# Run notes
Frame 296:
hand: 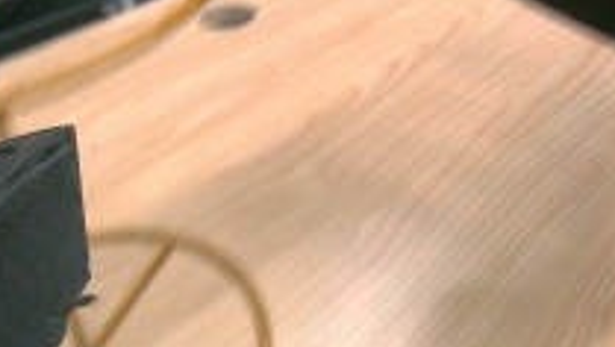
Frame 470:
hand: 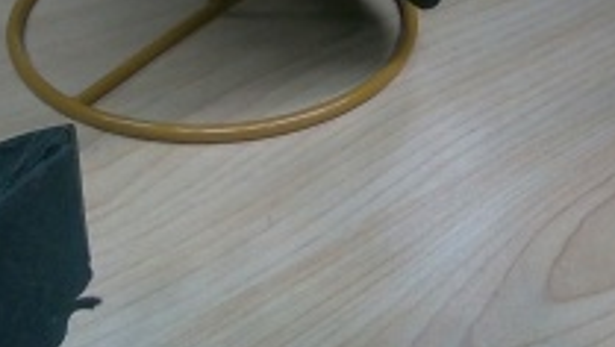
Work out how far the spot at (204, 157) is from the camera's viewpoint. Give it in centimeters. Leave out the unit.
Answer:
19.7
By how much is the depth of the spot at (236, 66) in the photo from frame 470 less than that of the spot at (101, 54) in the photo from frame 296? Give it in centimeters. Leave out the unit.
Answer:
27.0
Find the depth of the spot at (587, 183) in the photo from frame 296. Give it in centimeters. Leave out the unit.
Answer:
36.1
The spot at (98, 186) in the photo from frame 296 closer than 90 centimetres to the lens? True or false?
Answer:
True
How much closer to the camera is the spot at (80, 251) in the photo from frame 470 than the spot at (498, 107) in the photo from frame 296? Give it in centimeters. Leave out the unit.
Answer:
33.6
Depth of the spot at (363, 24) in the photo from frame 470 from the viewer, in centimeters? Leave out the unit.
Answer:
25.1
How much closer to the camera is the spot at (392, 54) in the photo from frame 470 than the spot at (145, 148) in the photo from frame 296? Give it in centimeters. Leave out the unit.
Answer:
18.0
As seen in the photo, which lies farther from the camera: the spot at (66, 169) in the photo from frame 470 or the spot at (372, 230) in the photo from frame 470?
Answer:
spot at (372, 230) in the photo from frame 470
